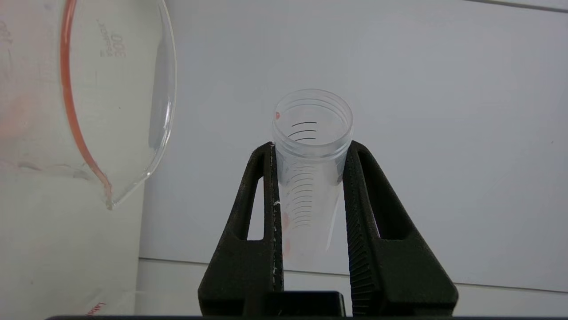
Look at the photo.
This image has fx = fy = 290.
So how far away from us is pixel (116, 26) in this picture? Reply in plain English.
27.5 cm from the camera.

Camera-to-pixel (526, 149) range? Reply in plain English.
41.1 cm, roughly.

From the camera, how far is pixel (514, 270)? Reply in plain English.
Close to 42.2 cm.

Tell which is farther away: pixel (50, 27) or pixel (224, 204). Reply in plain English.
That would be pixel (224, 204).

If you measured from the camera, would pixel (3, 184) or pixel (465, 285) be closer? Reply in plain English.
Pixel (3, 184) is in front.

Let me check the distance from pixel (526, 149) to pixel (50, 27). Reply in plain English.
I get 55.5 cm.

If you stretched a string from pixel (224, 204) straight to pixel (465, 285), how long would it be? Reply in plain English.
~36.8 cm

